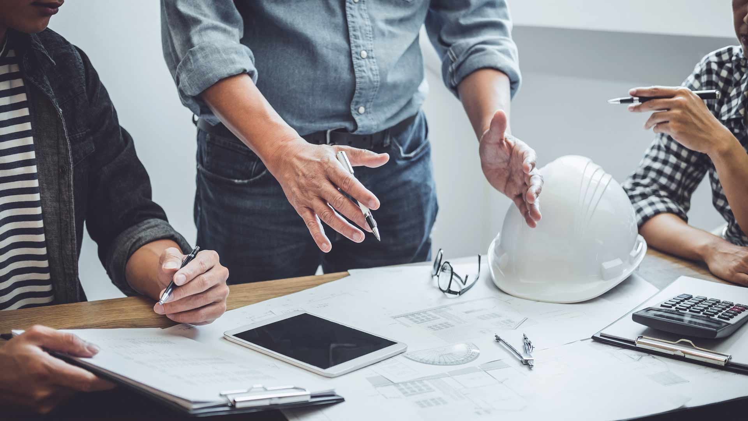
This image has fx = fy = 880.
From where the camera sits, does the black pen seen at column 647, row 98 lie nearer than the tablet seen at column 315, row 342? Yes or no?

No.

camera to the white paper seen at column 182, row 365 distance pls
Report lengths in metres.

It's roughly 0.822 metres from the lens.

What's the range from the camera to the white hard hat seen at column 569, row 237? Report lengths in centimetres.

It's 102.5 centimetres away.

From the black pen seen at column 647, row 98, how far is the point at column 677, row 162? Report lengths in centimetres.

My estimate is 14.5 centimetres.

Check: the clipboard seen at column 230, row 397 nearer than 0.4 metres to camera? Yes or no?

No.

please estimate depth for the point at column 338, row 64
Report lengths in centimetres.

Maybe 115.6 centimetres.

